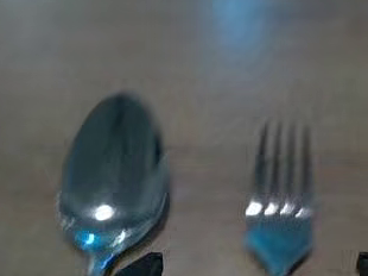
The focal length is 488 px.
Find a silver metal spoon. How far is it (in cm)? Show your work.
Position in the image: (110, 181)
Opposite edges: (58, 215), (169, 196)
Size in pixels = √((169 − 58)² + (215 − 196)²) = 113 px
True size ≈ 3.6 cm
Distance from the camera = focal length × true size ÷ size in pixels = 488 × 3.6 ÷ 113 = 15.5 cm
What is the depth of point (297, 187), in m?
0.166
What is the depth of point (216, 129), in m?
0.184
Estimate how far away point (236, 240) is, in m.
0.153
